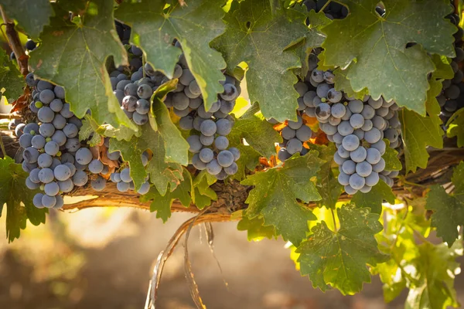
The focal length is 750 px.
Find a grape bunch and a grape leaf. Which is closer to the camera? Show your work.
Grape bunch: pixel (55, 147), depth ≈ 74.8 cm
Grape leaf: pixel (422, 130), depth ≈ 82.9 cm
Comparison: 74.8 < 82.9
Closer to the camera: grape bunch
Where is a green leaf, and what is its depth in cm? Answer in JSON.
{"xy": [285, 195], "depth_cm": 80.2}
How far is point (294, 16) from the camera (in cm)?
72.9
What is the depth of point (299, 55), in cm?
73.7
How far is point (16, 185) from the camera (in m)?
0.81
